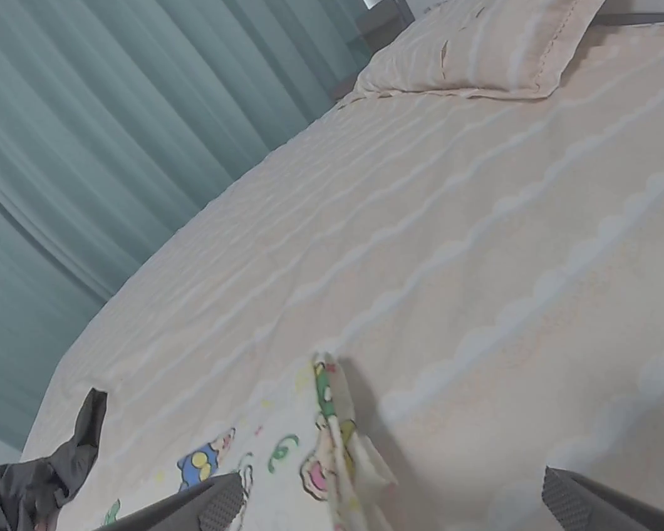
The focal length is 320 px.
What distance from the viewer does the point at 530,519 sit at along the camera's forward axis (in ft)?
0.278

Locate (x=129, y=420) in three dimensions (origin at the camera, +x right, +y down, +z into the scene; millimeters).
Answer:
(-260, 180, 346)

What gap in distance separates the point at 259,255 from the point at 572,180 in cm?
36.9

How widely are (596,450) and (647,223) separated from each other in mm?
143

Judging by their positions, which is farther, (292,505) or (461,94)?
(461,94)

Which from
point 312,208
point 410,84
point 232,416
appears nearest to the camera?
point 232,416

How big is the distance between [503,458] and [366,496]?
0.062 meters

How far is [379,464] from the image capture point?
12.8cm

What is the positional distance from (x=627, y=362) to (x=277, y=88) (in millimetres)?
1532

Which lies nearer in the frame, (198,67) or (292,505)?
(292,505)

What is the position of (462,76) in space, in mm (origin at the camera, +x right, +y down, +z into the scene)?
(194, -308, 458)

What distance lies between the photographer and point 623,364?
0.103m

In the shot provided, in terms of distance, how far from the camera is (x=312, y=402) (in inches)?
6.30

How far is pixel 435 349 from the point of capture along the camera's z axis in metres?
0.173

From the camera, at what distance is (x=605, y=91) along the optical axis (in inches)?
10.58

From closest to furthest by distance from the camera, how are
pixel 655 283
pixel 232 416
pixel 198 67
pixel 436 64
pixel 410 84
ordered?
pixel 655 283
pixel 232 416
pixel 436 64
pixel 410 84
pixel 198 67

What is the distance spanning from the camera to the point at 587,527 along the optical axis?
45mm

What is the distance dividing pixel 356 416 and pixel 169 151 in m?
1.483

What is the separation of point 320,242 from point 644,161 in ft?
1.009

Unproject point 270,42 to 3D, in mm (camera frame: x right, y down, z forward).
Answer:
(-287, -959, 1283)

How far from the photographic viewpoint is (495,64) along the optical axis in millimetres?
390

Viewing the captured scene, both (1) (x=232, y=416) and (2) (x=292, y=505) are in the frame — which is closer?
(2) (x=292, y=505)

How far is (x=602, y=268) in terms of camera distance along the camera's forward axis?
141 mm
